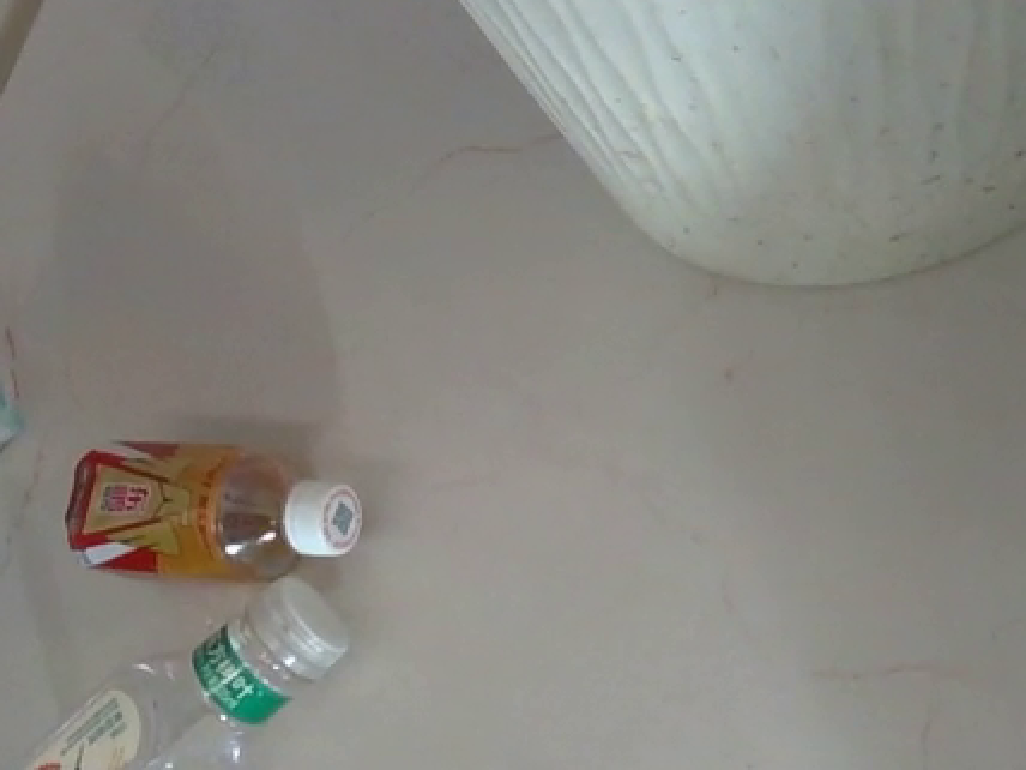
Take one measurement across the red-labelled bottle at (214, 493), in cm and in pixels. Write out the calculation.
Physical size ≈ 5.6 cm
Edge pixels: (209, 580), (218, 444)
Apparent size = √((218 − 209)² + (580 − 444)²) = 136 px
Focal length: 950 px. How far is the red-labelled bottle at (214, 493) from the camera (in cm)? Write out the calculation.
Distance = focal length × physical size ÷ apparent size = 950 × 5.6 ÷ 136 = 39.1 cm
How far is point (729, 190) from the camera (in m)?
0.291
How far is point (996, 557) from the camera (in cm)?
29.2
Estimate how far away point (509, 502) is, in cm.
37.8
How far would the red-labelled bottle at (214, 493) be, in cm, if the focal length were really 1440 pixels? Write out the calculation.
Distance = focal length × physical size ÷ apparent size = 1440 × 5.6 ÷ 136 = 59.3 cm
